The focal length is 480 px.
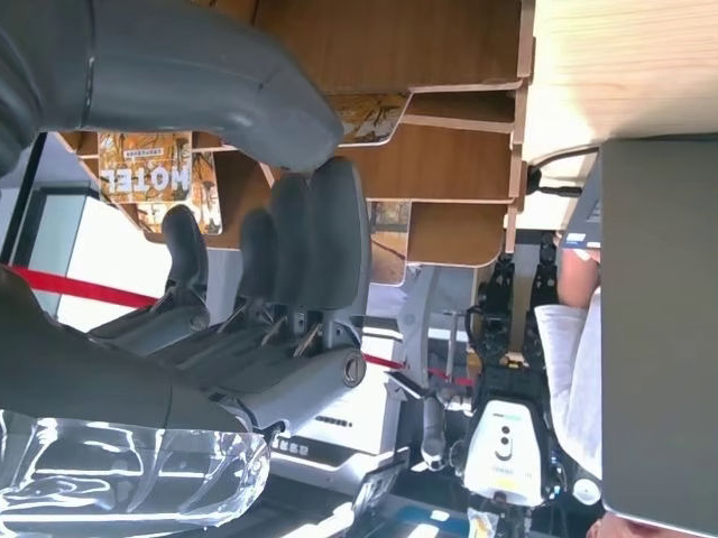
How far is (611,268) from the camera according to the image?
0.992 feet

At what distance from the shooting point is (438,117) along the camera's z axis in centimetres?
16.3

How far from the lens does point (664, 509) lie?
22.8cm

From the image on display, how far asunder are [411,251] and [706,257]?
19.4cm

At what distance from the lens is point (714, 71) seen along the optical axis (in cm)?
28.2

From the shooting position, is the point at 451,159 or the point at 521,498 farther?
the point at 521,498

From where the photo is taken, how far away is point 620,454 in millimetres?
244

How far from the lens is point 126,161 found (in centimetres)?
21.2

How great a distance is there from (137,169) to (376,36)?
0.394 feet

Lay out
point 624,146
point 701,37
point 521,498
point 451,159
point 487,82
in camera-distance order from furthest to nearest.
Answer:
point 521,498 → point 624,146 → point 701,37 → point 451,159 → point 487,82

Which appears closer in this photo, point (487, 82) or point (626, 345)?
point (487, 82)

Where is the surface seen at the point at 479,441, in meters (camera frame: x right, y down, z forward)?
(0.473, 0.682, 1.937)

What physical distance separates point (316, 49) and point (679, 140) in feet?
0.974

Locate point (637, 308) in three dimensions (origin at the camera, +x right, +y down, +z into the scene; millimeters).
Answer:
(158, 23, 286)

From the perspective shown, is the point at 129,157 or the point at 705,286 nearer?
the point at 129,157

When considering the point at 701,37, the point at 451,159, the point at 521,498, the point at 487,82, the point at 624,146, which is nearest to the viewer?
the point at 487,82

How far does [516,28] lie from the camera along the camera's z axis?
0.153 m

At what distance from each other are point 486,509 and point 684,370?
1914 millimetres

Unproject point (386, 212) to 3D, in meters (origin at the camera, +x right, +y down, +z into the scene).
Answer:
(0.012, -0.025, 0.218)

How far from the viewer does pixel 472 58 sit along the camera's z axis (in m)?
0.155

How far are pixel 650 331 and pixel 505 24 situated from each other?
0.202 m

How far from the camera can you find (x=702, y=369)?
10.28 inches

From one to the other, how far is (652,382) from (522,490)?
1.859 metres
